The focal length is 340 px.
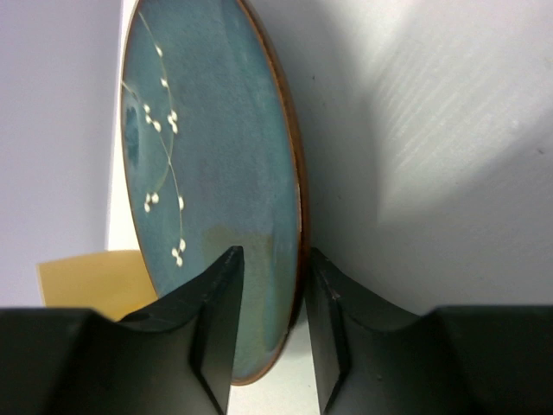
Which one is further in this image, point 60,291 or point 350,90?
point 60,291

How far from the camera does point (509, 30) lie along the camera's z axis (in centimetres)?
8.0

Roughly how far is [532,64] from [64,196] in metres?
0.582

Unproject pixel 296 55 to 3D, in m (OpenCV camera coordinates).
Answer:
(0.010, -0.062, 0.139)

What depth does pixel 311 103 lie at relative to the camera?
13.7 centimetres

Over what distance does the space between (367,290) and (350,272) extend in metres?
0.042

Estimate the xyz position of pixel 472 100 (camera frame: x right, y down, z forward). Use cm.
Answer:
(5.2, -2.8, 8.9)

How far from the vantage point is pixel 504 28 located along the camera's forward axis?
0.081m

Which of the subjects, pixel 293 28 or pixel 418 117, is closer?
pixel 418 117

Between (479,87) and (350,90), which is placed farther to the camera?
(350,90)

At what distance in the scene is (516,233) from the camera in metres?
0.085

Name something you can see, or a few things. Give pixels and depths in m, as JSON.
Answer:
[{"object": "mug", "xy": [87, 277], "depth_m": 0.302}]

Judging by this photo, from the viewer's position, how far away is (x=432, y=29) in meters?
0.094

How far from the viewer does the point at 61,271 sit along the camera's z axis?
0.296 metres

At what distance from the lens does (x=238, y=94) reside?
14.0 centimetres

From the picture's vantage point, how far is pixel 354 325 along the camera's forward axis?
0.063 m

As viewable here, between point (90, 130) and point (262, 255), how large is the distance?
403mm

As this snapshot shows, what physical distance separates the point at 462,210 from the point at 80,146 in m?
0.492
